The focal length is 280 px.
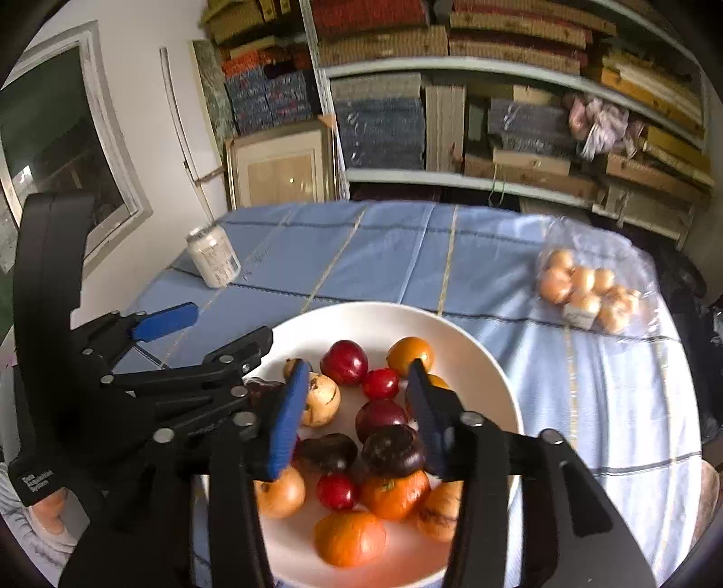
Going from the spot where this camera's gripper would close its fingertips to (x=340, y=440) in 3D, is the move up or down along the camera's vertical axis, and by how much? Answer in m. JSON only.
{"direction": "down", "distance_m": 0.061}

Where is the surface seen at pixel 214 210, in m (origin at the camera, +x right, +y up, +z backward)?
(-0.798, 0.491, -1.354)

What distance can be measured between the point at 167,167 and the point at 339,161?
34.02 inches

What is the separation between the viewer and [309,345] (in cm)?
26.7

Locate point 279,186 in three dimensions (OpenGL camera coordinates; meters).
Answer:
(-0.379, 0.544, -1.247)

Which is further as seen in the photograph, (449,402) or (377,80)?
(377,80)

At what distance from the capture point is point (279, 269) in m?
0.400

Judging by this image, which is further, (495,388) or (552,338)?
(552,338)

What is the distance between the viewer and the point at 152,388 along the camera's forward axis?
89 millimetres

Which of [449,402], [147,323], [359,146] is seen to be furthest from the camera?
[359,146]

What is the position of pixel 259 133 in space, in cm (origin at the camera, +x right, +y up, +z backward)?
(-49.1, 82.4, -115.7)

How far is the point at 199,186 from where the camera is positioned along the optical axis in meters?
1.218

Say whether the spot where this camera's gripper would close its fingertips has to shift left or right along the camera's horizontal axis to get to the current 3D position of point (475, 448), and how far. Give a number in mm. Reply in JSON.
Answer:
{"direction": "right", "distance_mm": 32}

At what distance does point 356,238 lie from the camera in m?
0.427

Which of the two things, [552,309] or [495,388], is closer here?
[495,388]

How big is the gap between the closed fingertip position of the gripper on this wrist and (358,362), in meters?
0.097

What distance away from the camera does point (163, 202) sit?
3.475 ft

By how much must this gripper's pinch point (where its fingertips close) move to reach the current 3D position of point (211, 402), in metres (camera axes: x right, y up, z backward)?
(-0.059, -0.005, 0.036)

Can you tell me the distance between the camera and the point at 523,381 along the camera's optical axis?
0.721 feet

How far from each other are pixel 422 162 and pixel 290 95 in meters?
0.732

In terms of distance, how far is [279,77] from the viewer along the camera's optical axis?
1.013 meters

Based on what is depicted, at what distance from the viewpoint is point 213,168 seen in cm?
125.8

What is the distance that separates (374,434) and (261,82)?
5.154 ft

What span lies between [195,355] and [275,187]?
1153mm

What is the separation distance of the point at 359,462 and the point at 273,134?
138.1 cm

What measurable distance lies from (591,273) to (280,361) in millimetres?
379

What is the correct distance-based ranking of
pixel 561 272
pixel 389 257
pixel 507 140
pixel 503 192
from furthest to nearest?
pixel 503 192
pixel 507 140
pixel 389 257
pixel 561 272
